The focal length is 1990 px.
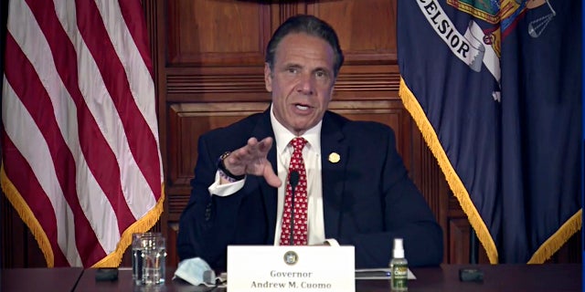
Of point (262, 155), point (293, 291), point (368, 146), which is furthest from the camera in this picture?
point (368, 146)

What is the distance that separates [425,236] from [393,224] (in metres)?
0.33

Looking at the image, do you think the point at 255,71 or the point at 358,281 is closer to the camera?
the point at 358,281

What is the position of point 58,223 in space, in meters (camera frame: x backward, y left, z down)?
(-8.21, 0.96, 0.32)

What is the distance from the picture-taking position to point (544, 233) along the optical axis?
331 inches

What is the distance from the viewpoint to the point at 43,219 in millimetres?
8180

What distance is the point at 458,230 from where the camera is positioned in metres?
8.70

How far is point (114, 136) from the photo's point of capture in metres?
8.19

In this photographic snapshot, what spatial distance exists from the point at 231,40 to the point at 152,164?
25.0 inches

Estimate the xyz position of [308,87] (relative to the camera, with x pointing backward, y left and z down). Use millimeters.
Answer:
(-7824, -63, -232)

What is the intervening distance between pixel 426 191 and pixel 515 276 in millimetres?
2062

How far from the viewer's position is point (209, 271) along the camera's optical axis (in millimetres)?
6266

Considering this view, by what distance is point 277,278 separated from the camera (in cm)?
576

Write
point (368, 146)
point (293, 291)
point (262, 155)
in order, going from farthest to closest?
1. point (368, 146)
2. point (262, 155)
3. point (293, 291)

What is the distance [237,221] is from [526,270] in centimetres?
130

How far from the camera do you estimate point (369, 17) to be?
330 inches

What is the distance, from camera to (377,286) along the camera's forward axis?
6.17m

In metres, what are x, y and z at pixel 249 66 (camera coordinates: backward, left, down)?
(-8.34, 0.18, -0.34)

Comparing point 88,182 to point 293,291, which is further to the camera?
point 88,182

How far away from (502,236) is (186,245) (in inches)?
60.6

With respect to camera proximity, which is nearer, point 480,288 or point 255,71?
point 480,288

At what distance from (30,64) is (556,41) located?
216 centimetres

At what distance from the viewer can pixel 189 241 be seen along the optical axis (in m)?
7.57
